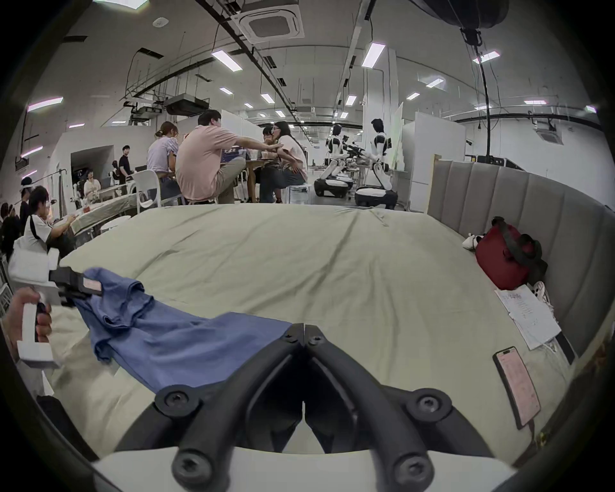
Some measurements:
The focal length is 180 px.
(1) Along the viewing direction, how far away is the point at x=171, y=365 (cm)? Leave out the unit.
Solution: 16.8
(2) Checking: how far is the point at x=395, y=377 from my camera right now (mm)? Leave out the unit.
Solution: 181
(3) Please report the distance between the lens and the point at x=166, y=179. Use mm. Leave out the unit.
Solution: 1351
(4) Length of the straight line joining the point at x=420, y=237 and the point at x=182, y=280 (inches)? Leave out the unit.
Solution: 30.1
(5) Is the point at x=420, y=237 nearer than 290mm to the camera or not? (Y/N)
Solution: N
